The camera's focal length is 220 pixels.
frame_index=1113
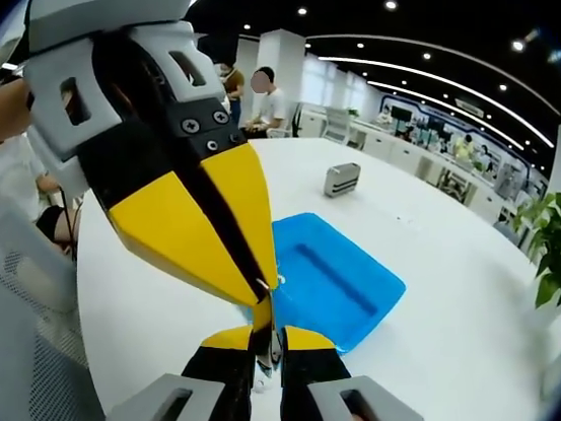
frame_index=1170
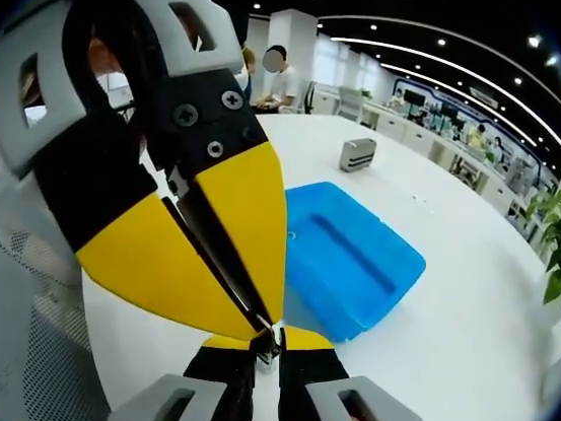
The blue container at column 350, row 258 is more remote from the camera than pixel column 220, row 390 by 7.9 inches.
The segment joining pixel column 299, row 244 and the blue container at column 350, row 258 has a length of 2.6 inches.
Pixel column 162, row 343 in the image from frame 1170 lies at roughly 5.3 inches from the camera.
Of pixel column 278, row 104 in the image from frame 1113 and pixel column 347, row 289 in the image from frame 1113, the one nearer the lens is pixel column 347, row 289 in the image from frame 1113.
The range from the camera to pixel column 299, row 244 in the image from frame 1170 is 10.0 inches.
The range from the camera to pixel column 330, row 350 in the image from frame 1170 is 2.8 inches.
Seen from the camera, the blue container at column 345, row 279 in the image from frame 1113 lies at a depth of 10.1 inches.
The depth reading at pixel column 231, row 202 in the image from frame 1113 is 2.4 inches.
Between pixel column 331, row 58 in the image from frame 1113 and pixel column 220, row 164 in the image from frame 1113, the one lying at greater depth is pixel column 331, row 58 in the image from frame 1113.
